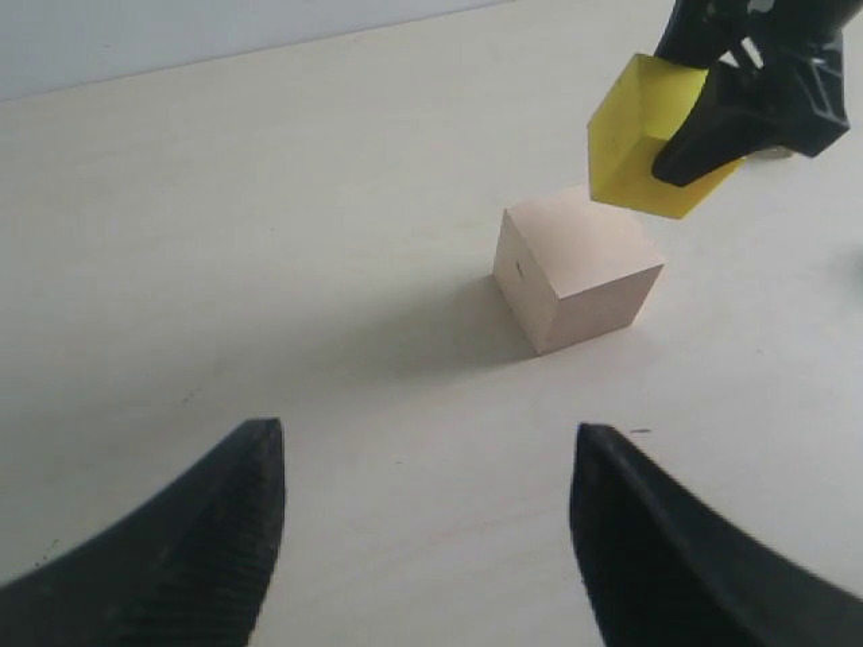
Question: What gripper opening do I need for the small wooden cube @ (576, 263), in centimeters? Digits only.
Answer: 11.0

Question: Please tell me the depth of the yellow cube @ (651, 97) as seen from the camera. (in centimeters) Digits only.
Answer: 32.7

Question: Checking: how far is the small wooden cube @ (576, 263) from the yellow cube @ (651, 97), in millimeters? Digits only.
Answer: 125

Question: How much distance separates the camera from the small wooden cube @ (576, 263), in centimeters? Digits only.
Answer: 42.6

